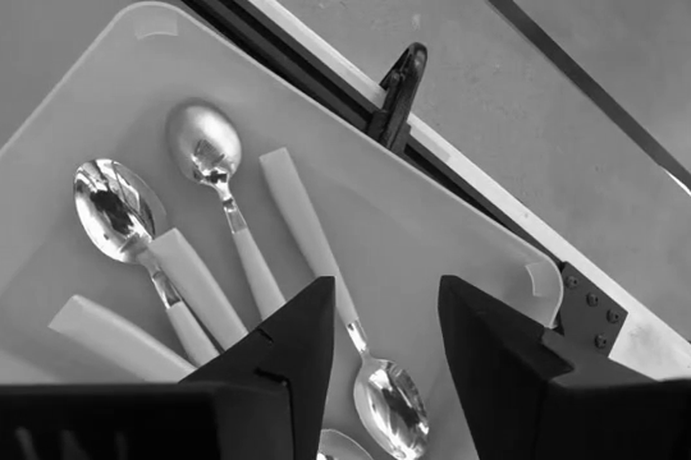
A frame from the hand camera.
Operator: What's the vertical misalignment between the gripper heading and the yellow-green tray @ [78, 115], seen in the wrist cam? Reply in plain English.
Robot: In the end effector frame, the vertical misalignment between the approach axis and the yellow-green tray @ [78, 115] is 39 mm up.
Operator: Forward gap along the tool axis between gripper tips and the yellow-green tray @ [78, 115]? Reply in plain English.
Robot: Along the tool axis, the yellow-green tray @ [78, 115] sits beyond the tool tip by 99 mm.
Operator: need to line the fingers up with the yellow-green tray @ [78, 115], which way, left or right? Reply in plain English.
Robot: To center on the yellow-green tray @ [78, 115], the arm must translate left.
